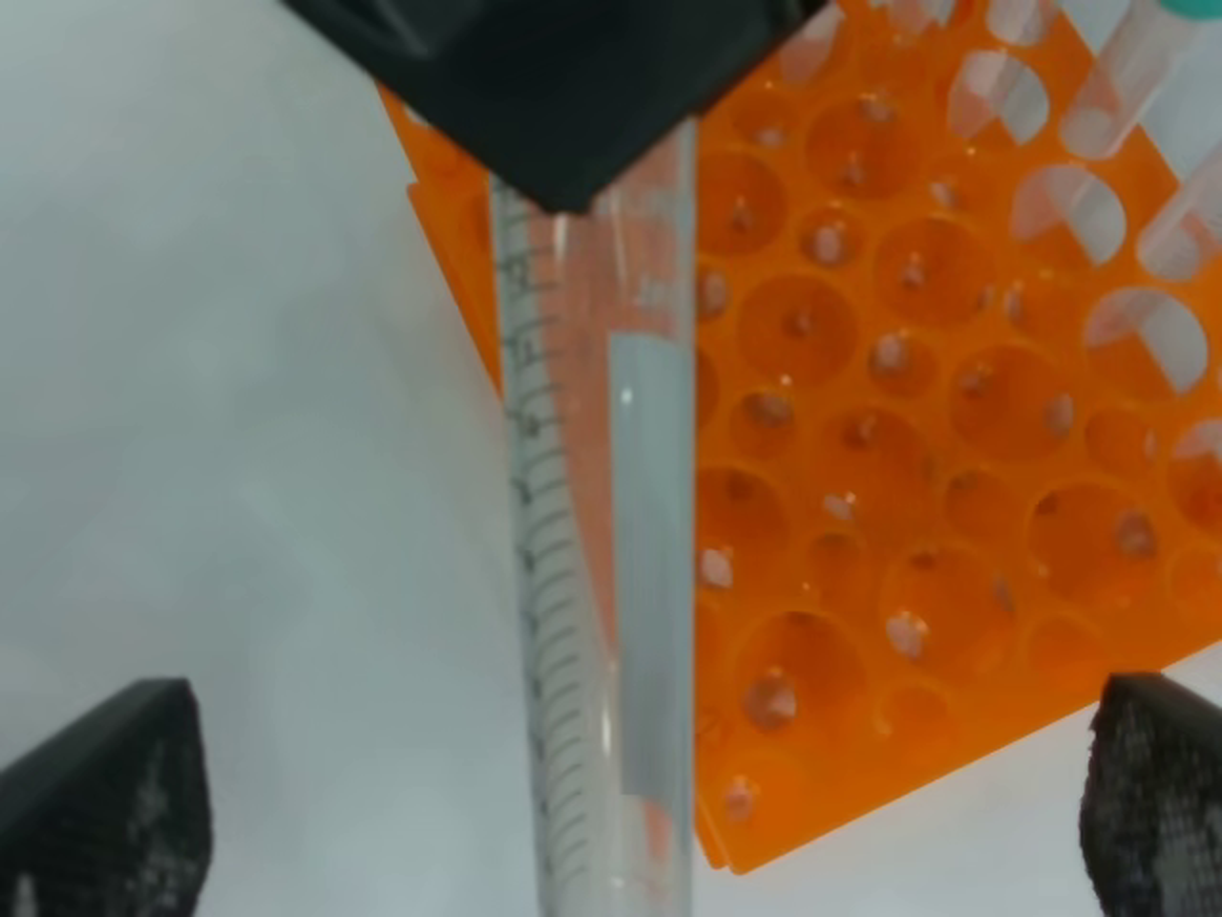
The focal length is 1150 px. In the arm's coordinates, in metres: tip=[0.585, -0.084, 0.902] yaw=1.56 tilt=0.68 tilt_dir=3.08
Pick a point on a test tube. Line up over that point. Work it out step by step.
Test tube: at (1156, 33)
Spot straight below the gripper: (600, 788)
Gap right in the image ≈ 0.118 m
Gap up in the image ≈ 0.154 m
Image right, in the arm's axes = (cos(yaw), sin(yaw)) = (cos(1.56), sin(1.56)) = (0.011, 1.000)
Image up, in the arm's axes = (-sin(yaw), cos(yaw)) = (-1.000, 0.011)
Move = gap right · image right + gap up · image up = 0.118 · (0.011, 1.000) + 0.154 · (-1.000, 0.011) = (-0.153, 0.120) m
New position = tip + move = (0.585, -0.084) + (-0.153, 0.120) = (0.432, 0.036) m
Distance to move = √((-0.153)² + 0.120²) = 0.194 m
Already lined up (within 0.02 m)? 0.194 ≥ 0.02, so no
